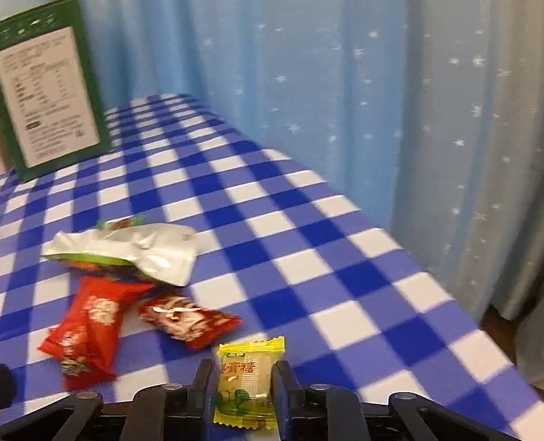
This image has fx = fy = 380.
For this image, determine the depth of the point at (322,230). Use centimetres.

Approximately 28.4 centimetres.

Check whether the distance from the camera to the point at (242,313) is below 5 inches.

No.

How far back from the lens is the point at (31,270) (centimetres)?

Approximately 26.5 centimetres.

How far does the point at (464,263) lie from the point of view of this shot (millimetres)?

Approximately 1000 millimetres.

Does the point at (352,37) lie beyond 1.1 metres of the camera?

No.

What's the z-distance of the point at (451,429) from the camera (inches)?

Approximately 2.8 inches.

